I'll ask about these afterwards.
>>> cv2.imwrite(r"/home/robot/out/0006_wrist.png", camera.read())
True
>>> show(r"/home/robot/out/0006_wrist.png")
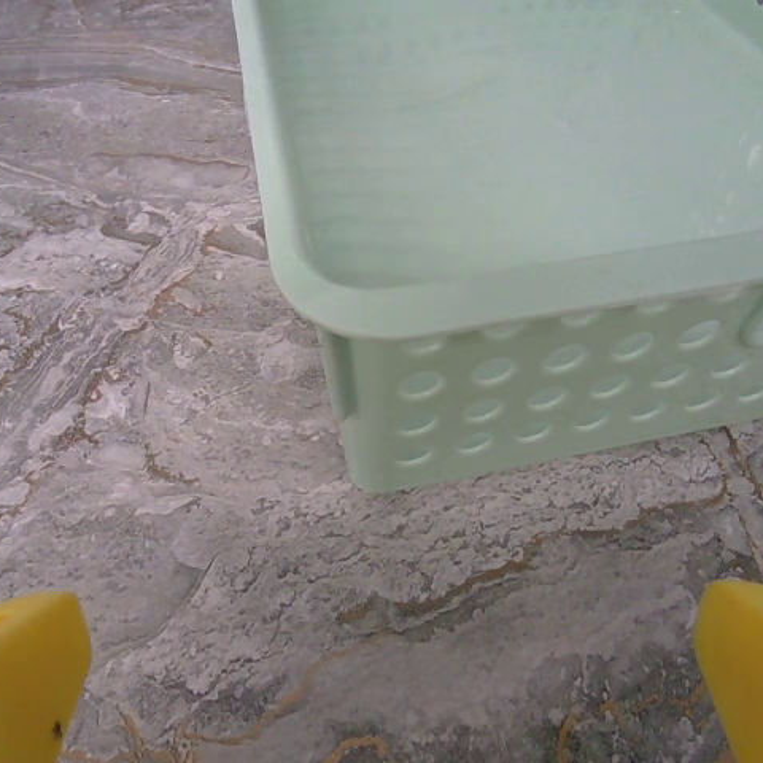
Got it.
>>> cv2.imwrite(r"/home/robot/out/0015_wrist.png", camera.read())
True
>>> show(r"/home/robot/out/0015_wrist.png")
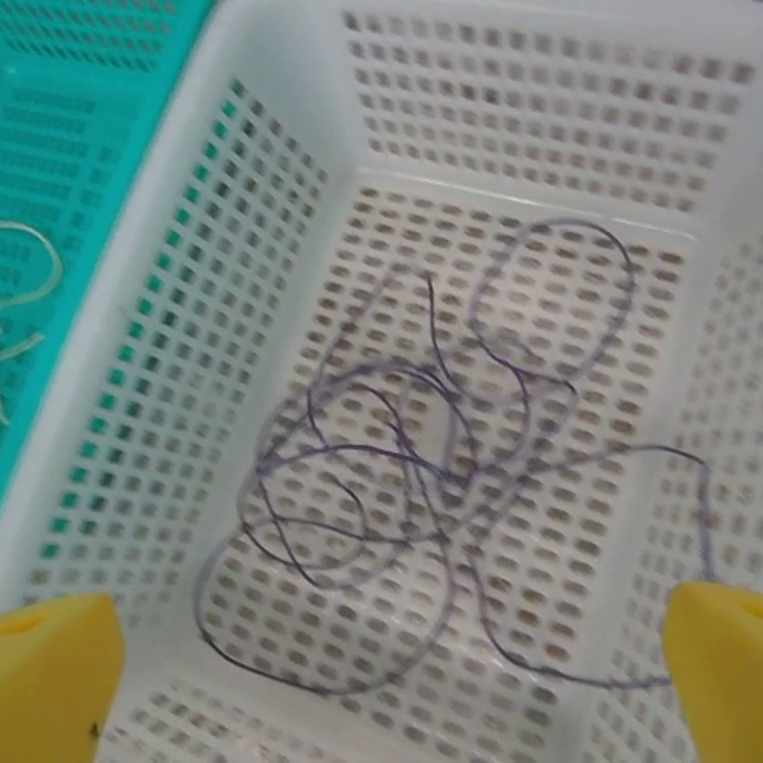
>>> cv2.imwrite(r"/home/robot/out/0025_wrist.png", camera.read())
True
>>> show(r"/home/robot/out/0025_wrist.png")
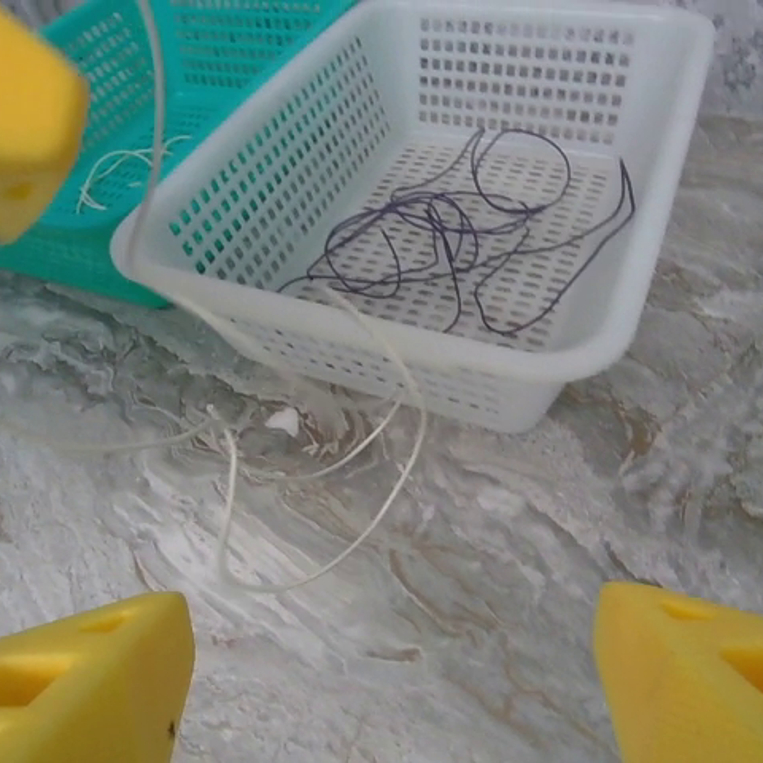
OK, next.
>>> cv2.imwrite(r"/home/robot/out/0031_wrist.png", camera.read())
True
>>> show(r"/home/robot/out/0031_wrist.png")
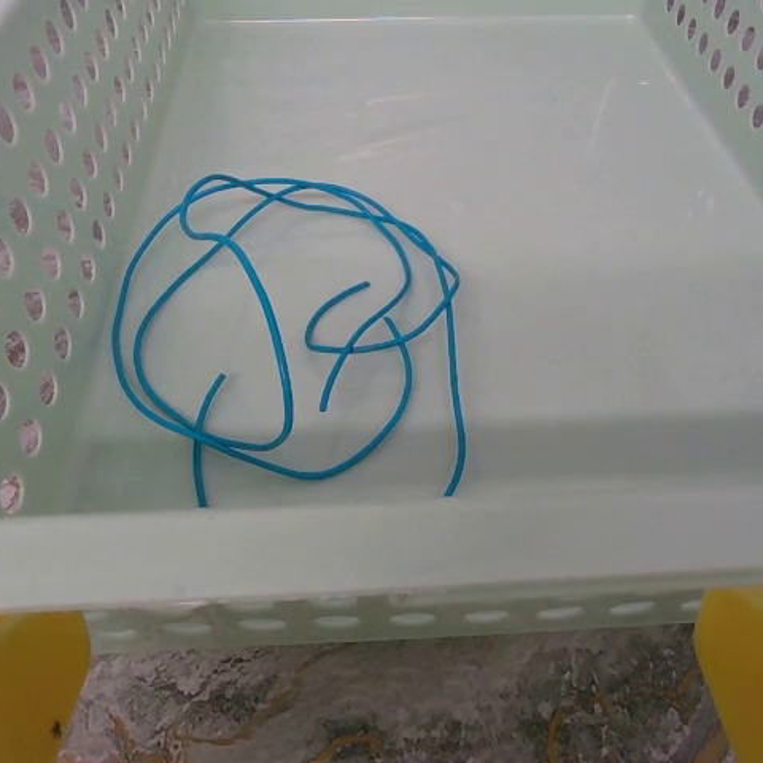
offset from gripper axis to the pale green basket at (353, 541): Left 0.2 inches and up 1.0 inches.
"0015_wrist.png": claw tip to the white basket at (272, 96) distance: 10.2 inches.
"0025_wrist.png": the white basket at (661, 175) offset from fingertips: Right 5.3 inches, up 1.4 inches and forward 9.7 inches.
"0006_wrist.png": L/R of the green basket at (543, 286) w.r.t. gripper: Right.
